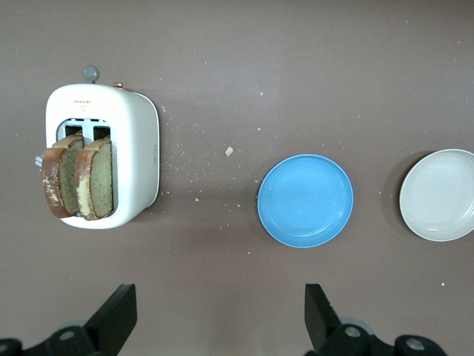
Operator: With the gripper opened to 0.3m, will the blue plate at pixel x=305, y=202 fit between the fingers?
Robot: Yep.
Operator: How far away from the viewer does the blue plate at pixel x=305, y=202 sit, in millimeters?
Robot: I'd estimate 609mm.
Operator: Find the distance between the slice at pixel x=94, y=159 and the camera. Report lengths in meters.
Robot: Roughly 0.375m.
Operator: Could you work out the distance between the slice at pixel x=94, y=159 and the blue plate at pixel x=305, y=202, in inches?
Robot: Just about 16.2in.
